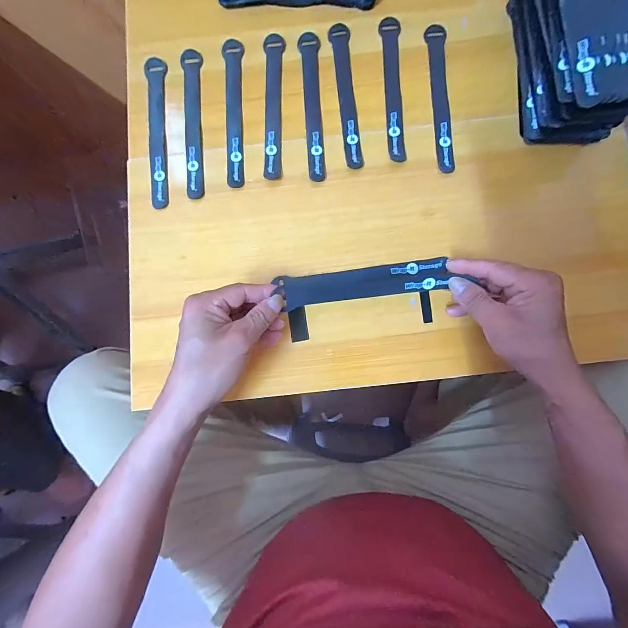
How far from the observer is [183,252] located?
373mm

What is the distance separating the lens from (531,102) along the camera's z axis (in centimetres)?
34.7

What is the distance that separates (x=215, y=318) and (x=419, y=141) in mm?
314

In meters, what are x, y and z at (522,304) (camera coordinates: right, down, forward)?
(0.176, -0.008, 0.267)

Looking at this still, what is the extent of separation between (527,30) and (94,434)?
67.9cm

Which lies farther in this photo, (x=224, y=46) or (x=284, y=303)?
(x=224, y=46)

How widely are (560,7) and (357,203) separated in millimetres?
256

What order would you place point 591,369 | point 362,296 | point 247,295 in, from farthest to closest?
point 591,369 > point 362,296 > point 247,295

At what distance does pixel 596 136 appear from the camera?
340 mm

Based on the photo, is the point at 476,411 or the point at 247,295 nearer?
the point at 247,295

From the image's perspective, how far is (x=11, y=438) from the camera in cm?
84.9

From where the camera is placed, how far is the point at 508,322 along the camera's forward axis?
27.1 centimetres

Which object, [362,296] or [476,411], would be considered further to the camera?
[476,411]

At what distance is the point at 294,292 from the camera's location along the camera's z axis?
0.359 metres

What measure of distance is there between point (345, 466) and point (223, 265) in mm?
312

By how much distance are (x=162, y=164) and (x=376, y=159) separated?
25.8 cm

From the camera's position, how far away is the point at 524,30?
0.350m

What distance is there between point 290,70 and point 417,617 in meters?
0.562

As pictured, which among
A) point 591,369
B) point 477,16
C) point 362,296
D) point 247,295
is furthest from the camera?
point 591,369

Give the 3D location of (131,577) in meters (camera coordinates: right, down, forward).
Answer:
(-0.143, 0.205, 0.254)

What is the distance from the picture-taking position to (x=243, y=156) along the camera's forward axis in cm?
38.6

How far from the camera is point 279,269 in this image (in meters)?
0.360

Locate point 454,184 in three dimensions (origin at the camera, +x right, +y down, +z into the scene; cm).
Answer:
(16.4, -15.2, 36.8)
